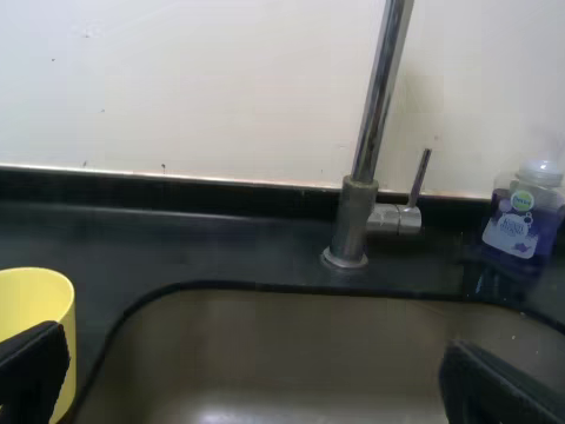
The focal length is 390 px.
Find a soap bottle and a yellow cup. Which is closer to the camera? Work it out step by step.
Soap bottle: pixel (531, 200), depth: about 42.1 cm
Yellow cup: pixel (15, 298), depth: about 24.6 cm
Comparison: 24.6 < 42.1
Answer: yellow cup
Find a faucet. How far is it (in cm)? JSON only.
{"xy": [364, 217], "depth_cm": 39.8}
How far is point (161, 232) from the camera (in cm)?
45.3
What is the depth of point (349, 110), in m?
0.46
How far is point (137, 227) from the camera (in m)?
0.46
